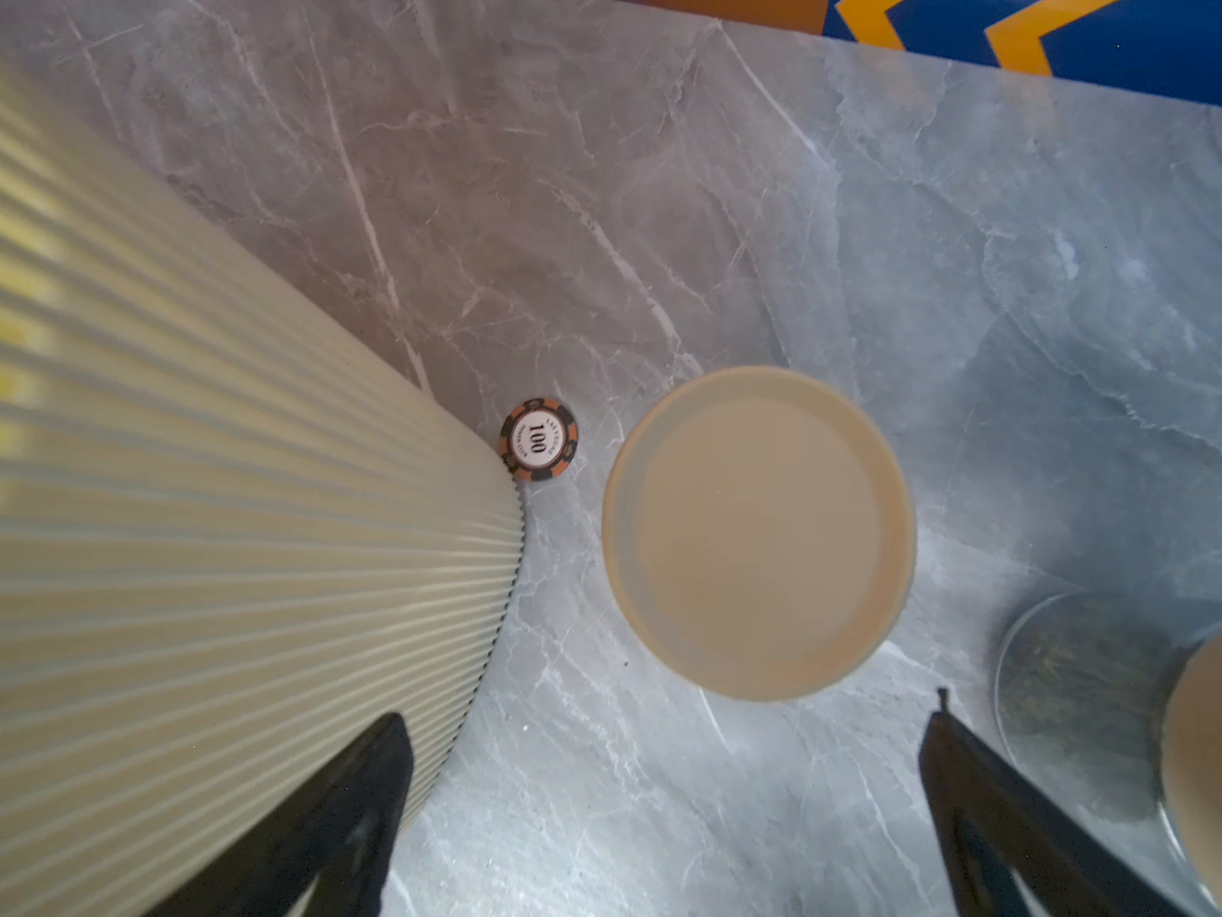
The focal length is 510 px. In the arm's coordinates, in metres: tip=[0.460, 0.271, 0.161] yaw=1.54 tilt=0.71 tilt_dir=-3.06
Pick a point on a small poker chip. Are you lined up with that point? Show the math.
Small poker chip: at (540, 428)
Spot straight below the gripper: (698, 648)
Offset right in the picture ≈ -0.080 m
Offset up in the picture ≈ 0.098 m
Picture right, in the arm's axes = (cos(yaw), sin(yaw)) = (cos(1.54), sin(1.54)) = (0.031, 1.000)
Picture up, in the arm's axes = (-sin(yaw), cos(yaw)) = (-1.000, 0.031)
Move = offset right * picture right + offset up * picture up = -0.080 * (0.031, 1.000) + 0.098 * (-1.000, 0.031) = (-0.100, -0.077) m
New position = tip + move = (0.460, 0.271) + (-0.100, -0.077) = (0.360, 0.194) m
Distance to move = sqrt((-0.100)^2 + (-0.077)^2) = 0.126 m
Lined up (within 0.02 m)? 0.126 >= 0.02, so no
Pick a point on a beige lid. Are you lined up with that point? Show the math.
Beige lid: at (759, 510)
Spot straight below the gripper: (698, 648)
Offset right in the picture ≈ 0.021 m
Offset up in the picture ≈ 0.044 m
Picture right, in the arm's axes = (cos(yaw), sin(yaw)) = (cos(1.54), sin(1.54)) = (0.031, 1.000)
Picture up, in the arm's axes = (-sin(yaw), cos(yaw)) = (-1.000, 0.031)
Move = offset right * picture right + offset up * picture up = 0.021 * (0.031, 1.000) + 0.044 * (-1.000, 0.031) = (-0.043, 0.022) m
New position = tip + move = (0.460, 0.271) + (-0.043, 0.022) = (0.417, 0.293) m
Distance to move = sqrt((-0.043)^2 + 0.022^2) = 0.048 m
Lined up (within 0.02 m)? 0.048 >= 0.02, so no
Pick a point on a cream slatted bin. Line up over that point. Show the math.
Cream slatted bin: at (234, 539)
Spot straight below the gripper: (698, 648)
Offset right in the picture ≈ -0.073 m
Offset up in the picture ≈ 0.032 m
Picture right, in the arm's axes = (cos(yaw), sin(yaw)) = (cos(1.54), sin(1.54)) = (0.031, 1.000)
Picture up, in the arm's axes = (-sin(yaw), cos(yaw)) = (-1.000, 0.031)
Move = offset right * picture right + offset up * picture up = -0.073 * (0.031, 1.000) + 0.032 * (-1.000, 0.031) = (-0.034, -0.072) m
New position = tip + move = (0.460, 0.271) + (-0.034, -0.072) = (0.426, 0.199) m
Distance to move = sqrt((-0.034)^2 + (-0.072)^2) = 0.080 m
Lined up before moving (within 0.02 m)? 0.080 >= 0.02, so no
